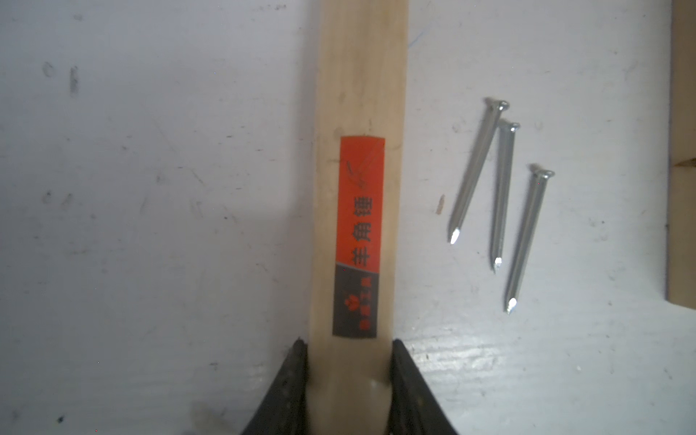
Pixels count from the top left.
How far is the fingertip position from the orange-and-black label at (358, 233)?
0.046 m
